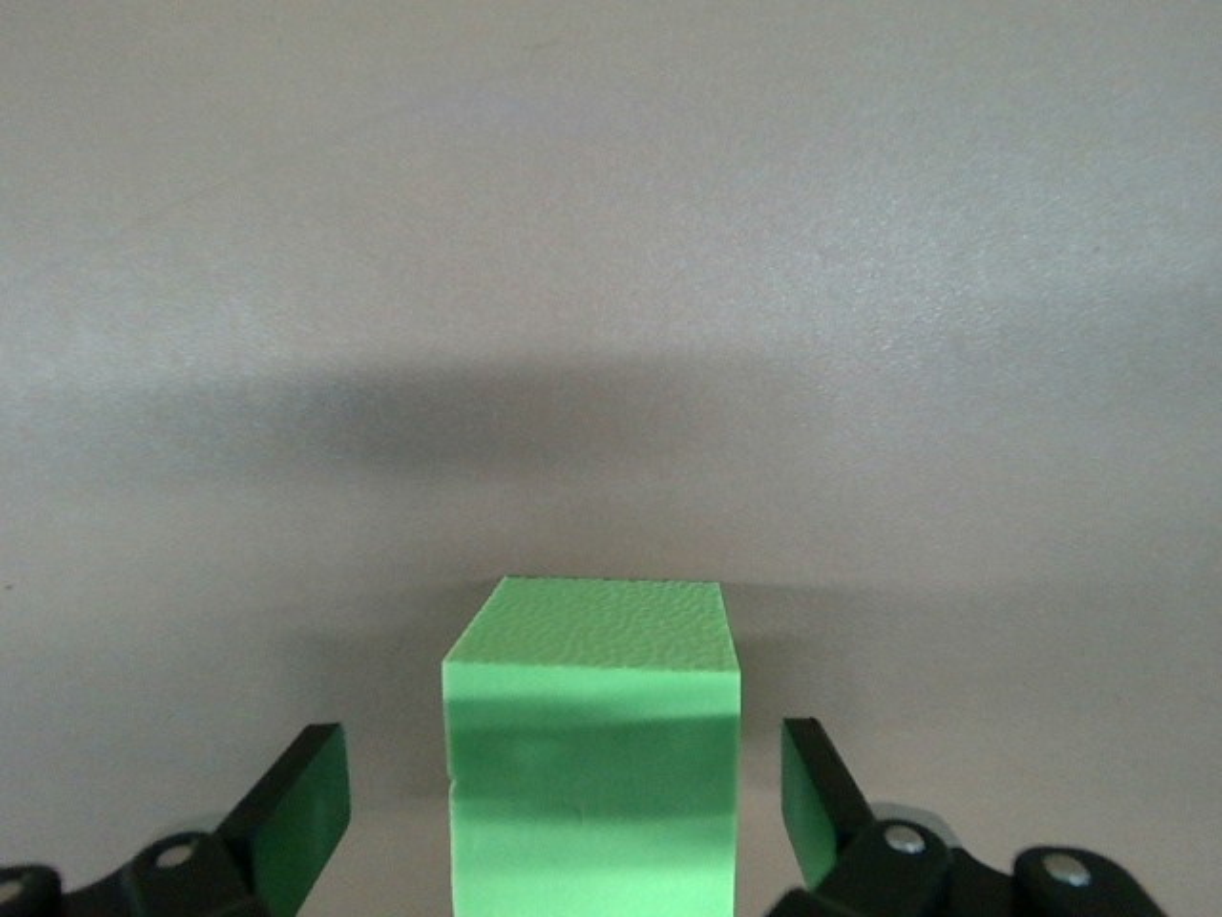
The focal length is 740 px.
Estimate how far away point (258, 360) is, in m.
0.205
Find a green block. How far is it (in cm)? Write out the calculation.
Pixel: (592, 688)
Endpoints: (447, 746), (737, 746)
Size in pixels = 737 - 447 = 290 px
Actual size ≈ 6.0 cm
Distance from the camera = focal length * actual size / size in pixels = 740 * 6.0 / 290 = 15.3 cm
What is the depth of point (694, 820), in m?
0.151
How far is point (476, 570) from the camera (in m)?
0.210
